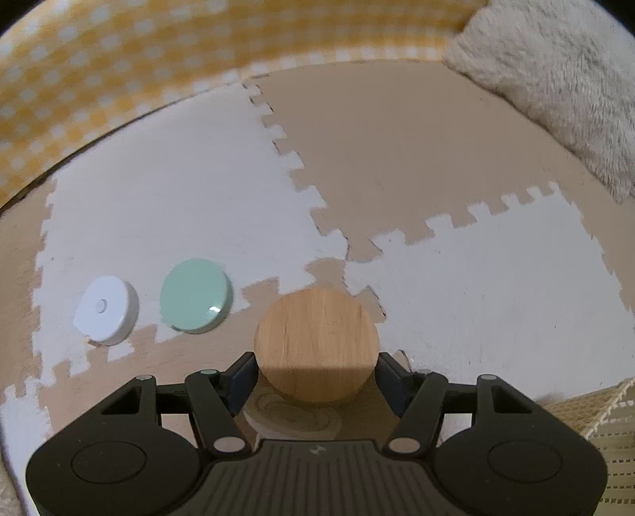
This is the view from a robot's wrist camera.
(1) To crop this photo so the mint-green disc is cut out but the round wooden lid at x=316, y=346 stays in, which side should be trimmed: right or left?
Solution: left
(2) If the mint-green disc swapped spots with whatever lies at the centre of the frame, would the mint-green disc head left or right?
Solution: right
